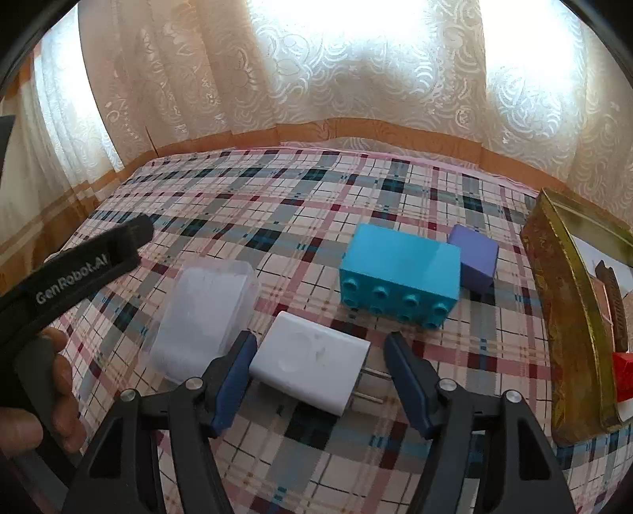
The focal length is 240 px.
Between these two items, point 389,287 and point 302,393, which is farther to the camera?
point 389,287

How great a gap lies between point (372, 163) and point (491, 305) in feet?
0.648

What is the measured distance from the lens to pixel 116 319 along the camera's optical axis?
0.484 ft

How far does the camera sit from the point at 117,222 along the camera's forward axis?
0.827 feet

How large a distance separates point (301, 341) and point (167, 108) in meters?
0.458

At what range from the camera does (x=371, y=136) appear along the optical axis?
0.286 m

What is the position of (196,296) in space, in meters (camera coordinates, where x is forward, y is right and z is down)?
(0.125, -0.070, 0.014)

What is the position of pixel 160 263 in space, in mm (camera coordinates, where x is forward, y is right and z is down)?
(183, -141, -8)

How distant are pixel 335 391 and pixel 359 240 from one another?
0.080 metres

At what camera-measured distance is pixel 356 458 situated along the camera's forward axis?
87mm

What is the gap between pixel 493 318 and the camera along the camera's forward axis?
124 millimetres

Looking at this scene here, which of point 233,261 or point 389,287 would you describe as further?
point 233,261

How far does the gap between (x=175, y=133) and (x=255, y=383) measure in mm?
459

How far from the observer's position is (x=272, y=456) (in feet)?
0.296

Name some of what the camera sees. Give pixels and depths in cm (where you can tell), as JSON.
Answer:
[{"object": "clear case", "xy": [206, 312]}, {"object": "plaid cloth", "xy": [277, 206], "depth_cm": 21.5}, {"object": "gold tray", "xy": [570, 316]}, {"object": "white charger", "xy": [313, 358], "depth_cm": 9.9}]

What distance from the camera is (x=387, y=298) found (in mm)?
119

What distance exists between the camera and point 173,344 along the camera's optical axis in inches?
4.29

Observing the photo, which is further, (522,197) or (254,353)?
(522,197)
